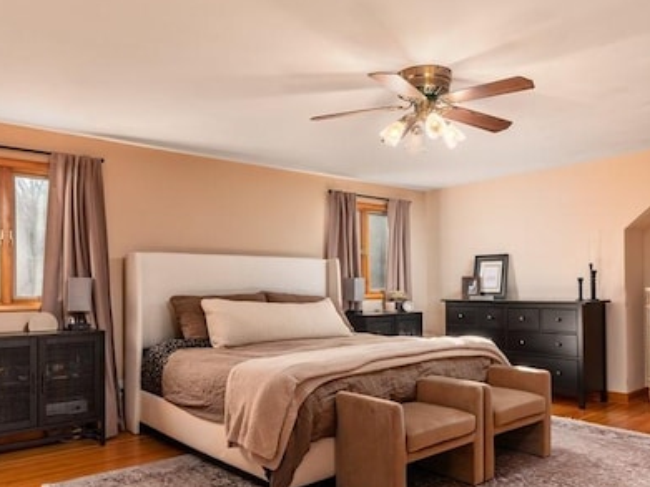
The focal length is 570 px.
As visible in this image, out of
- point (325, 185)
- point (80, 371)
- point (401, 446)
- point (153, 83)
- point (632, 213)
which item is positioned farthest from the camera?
point (325, 185)

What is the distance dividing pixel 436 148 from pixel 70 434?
12.3ft

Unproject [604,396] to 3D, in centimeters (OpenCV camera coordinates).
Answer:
(269, 147, 521)

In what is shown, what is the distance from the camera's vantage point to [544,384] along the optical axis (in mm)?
3610

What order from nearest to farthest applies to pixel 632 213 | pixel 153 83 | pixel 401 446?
pixel 401 446, pixel 153 83, pixel 632 213

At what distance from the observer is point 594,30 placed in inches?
106

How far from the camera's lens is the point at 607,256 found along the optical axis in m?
5.39

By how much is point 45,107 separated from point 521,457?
3.88 m

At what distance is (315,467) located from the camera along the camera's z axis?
9.75ft

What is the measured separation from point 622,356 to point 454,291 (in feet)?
6.99

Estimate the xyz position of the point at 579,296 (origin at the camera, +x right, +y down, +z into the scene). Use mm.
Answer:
(2519, 528, 5467)

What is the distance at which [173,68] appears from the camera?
3.28 m

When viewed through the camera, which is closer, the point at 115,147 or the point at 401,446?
the point at 401,446

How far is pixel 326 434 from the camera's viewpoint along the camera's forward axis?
2995 millimetres

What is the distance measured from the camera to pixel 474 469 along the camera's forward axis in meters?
3.06

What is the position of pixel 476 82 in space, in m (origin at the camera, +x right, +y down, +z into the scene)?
(0.89, -0.94, 3.40)

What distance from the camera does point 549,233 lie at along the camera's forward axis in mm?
5883

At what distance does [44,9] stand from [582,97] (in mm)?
3024

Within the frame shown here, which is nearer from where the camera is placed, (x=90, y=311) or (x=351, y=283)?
(x=90, y=311)

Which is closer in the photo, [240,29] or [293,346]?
[240,29]

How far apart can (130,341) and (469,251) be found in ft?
12.9

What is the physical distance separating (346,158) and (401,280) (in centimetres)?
190

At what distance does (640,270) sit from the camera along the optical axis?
548cm
